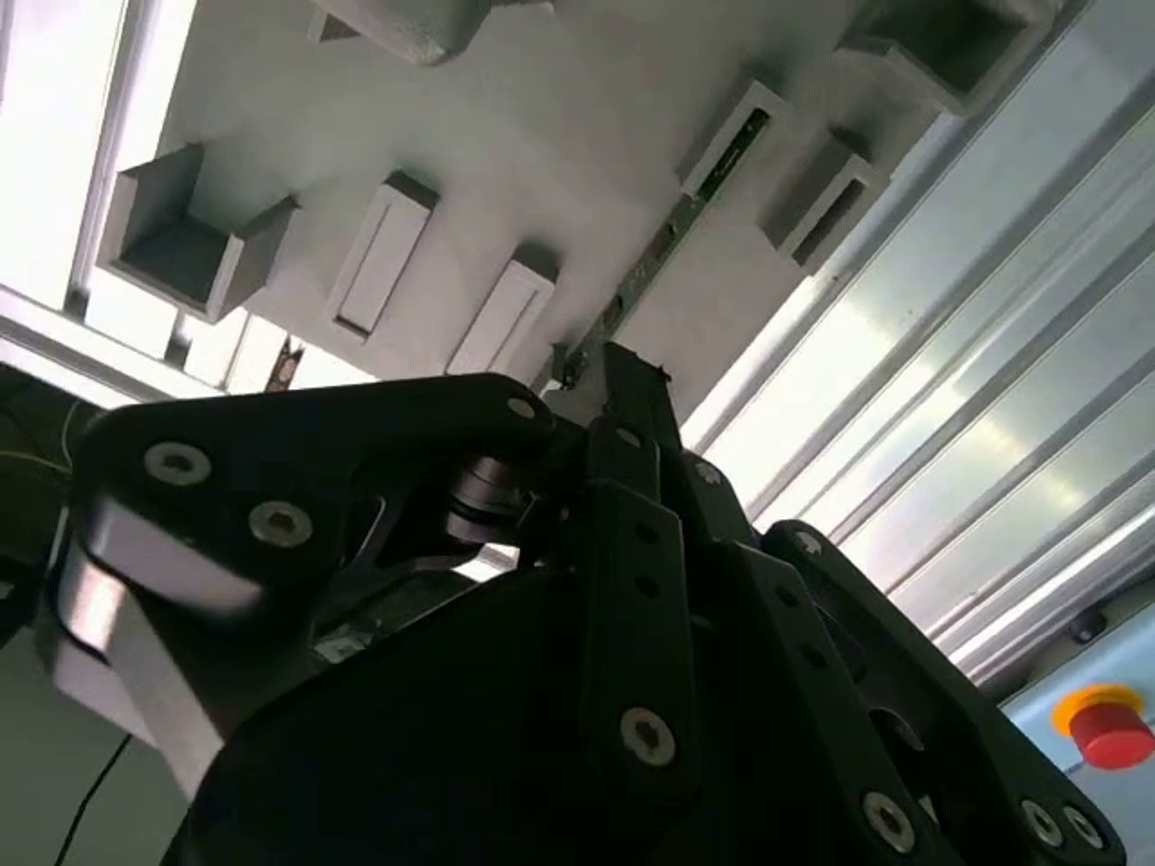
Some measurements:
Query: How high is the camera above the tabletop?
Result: 241 mm
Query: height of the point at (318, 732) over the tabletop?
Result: 204 mm
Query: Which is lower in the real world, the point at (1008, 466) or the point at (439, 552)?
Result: the point at (1008, 466)
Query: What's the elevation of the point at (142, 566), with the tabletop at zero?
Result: 190 mm
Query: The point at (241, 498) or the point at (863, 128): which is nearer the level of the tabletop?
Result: the point at (863, 128)
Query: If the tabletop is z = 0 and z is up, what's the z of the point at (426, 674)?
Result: 195 mm
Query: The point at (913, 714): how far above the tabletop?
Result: 178 mm
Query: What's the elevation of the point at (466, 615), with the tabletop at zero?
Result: 185 mm
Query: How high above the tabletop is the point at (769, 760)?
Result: 195 mm
